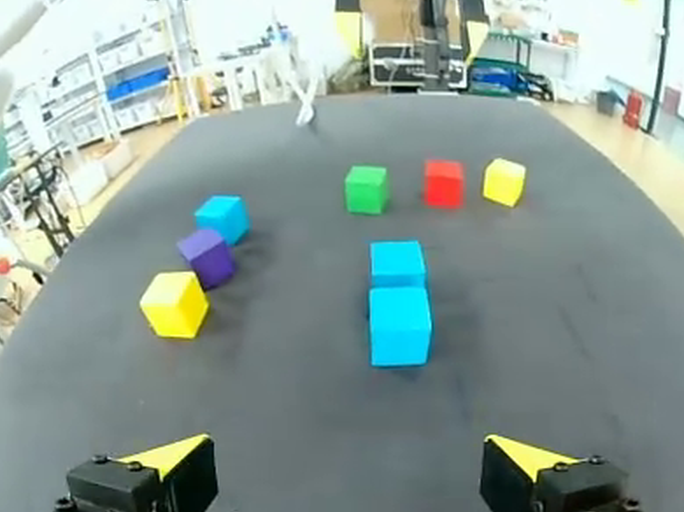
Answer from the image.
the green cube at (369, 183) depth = 29 centimetres
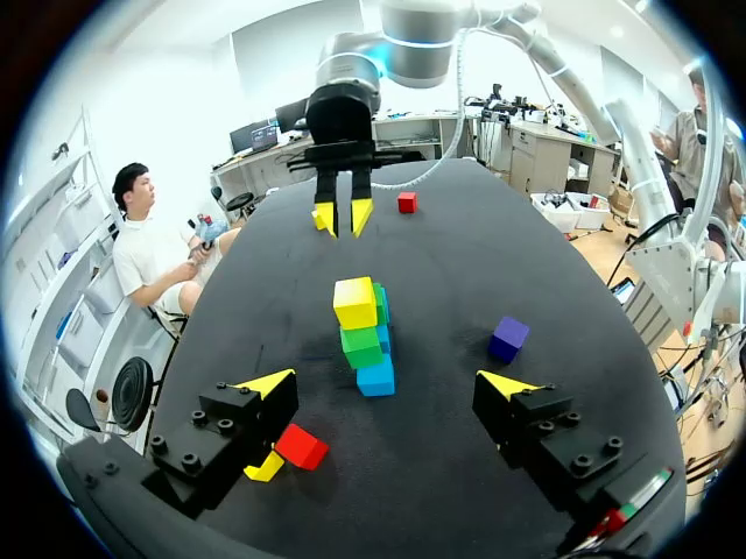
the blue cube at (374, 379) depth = 20 centimetres
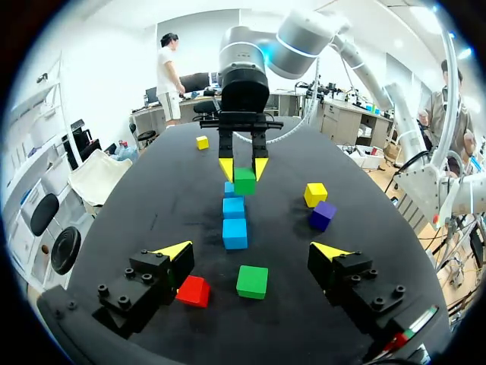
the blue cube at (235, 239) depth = 19 centimetres
